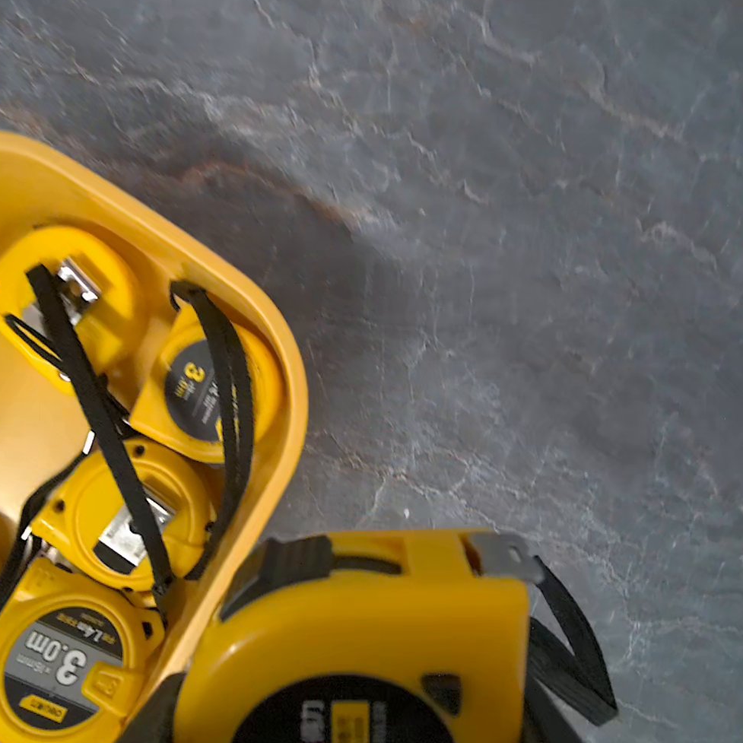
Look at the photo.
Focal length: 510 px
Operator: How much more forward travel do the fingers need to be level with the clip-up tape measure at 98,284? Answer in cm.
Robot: 15.1cm
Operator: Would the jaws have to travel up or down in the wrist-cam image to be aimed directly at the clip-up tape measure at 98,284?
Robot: up
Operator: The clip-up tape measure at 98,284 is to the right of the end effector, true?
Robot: nope
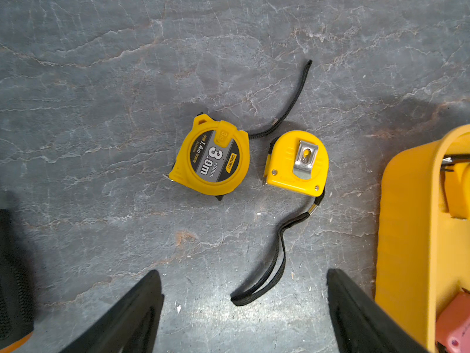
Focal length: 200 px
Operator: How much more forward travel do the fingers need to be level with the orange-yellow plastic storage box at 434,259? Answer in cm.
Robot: 4.1cm
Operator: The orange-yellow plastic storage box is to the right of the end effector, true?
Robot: yep
